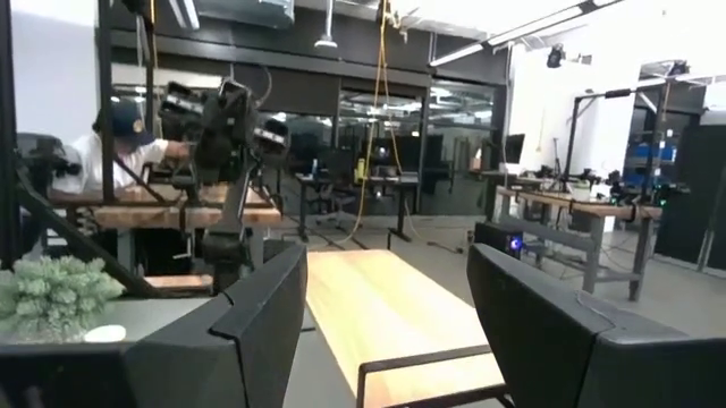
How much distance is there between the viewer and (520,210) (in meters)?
3.868

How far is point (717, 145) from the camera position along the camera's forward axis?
141.79 inches

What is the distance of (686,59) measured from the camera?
412.3 centimetres

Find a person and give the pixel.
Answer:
(117,133)

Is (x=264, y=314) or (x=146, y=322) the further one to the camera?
(x=146, y=322)

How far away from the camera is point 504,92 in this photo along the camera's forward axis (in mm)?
5208

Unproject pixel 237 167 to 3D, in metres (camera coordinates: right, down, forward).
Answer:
(-0.198, -0.055, 0.593)

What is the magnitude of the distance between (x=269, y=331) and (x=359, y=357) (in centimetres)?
28.5

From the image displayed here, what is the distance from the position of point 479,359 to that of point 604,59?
16.780 ft

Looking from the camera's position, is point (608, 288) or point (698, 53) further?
point (698, 53)

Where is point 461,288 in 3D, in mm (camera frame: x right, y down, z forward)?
(815, 711, 2989)

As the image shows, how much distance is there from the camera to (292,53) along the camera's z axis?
172.80 inches

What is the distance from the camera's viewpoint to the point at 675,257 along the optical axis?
3841mm

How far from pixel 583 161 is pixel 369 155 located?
2.259 m

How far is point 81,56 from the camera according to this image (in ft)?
10.391

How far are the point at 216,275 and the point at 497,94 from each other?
5250 millimetres

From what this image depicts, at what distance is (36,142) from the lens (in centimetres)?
161.8

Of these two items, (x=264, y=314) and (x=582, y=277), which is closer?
(x=264, y=314)
